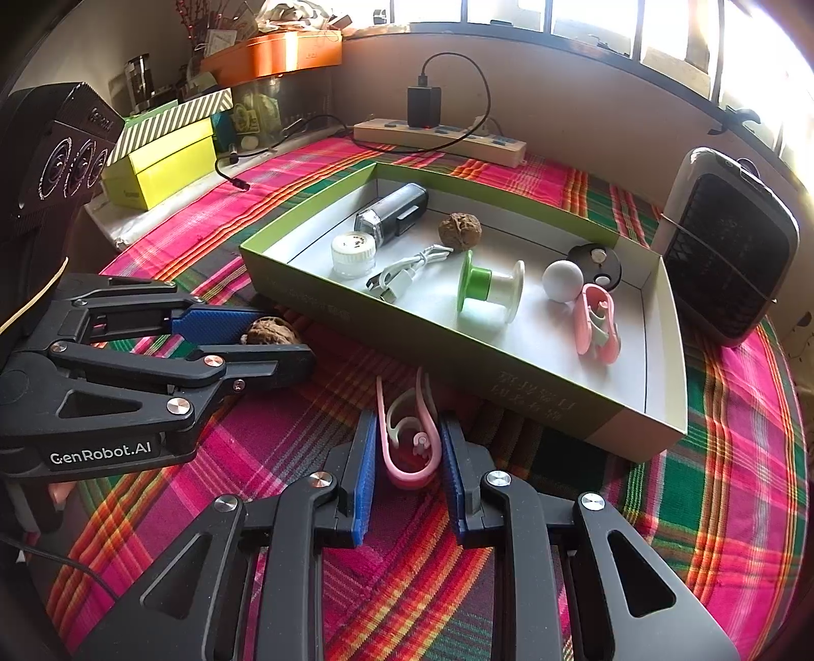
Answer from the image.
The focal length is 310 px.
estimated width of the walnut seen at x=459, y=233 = 3 cm
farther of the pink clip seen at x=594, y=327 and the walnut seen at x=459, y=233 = The walnut
